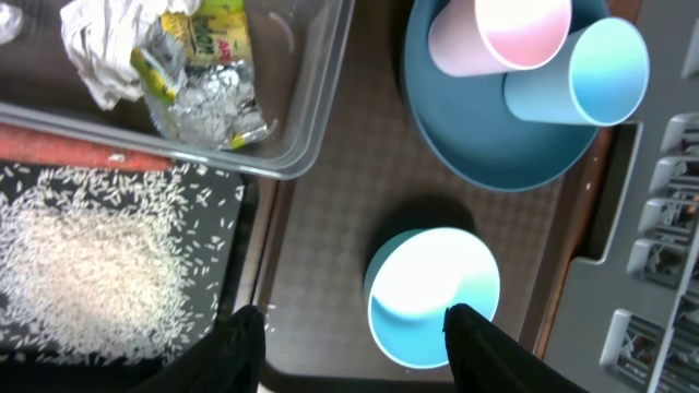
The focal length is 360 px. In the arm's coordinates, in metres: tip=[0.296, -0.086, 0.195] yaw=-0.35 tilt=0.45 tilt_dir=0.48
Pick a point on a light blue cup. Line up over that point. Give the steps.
Light blue cup: at (585, 88)
Where the gripper would land: (272, 209)
Error right in the picture ≈ 0.252 m
Error up in the picture ≈ 0.100 m
Picture right, in the arm's axes = (cos(yaw), sin(yaw)) = (cos(-0.35), sin(-0.35)) = (0.939, -0.343)
Picture up, in the arm's axes = (-sin(yaw), cos(yaw)) = (0.343, 0.939)
Move = error right × picture right + error up × picture up = 0.252 × (0.939, -0.343) + 0.100 × (0.343, 0.939) = (0.271, 0.007) m
Target = tip + move = (0.296, -0.086) + (0.271, 0.007) = (0.567, -0.079) m
Length of the move = √(0.271² + 0.007²) = 0.271 m
Already lined up (within 0.02 m)? 0.271 ≥ 0.02, so no
